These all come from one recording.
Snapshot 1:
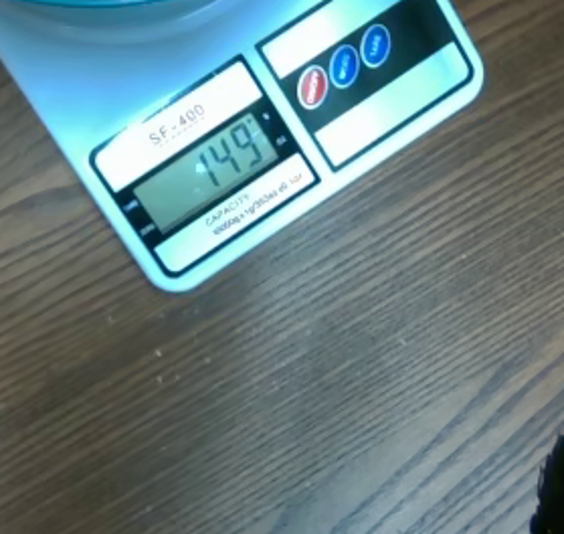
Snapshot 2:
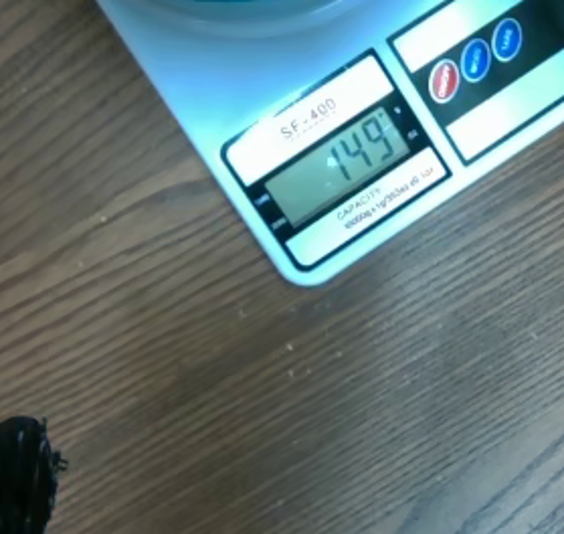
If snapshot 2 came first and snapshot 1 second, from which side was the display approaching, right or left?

right

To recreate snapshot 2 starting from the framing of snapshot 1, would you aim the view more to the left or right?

left

